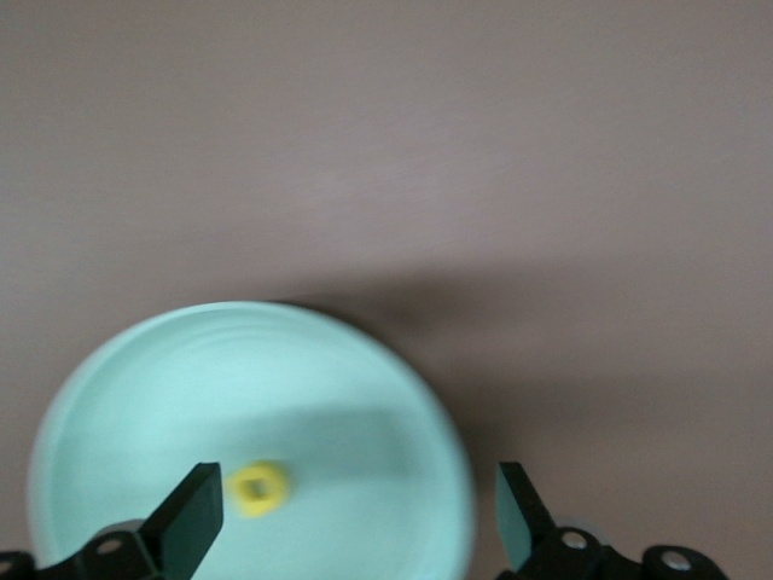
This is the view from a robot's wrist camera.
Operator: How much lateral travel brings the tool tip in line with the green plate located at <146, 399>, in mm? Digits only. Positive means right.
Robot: -106
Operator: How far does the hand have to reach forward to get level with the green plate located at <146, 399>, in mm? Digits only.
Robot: 58
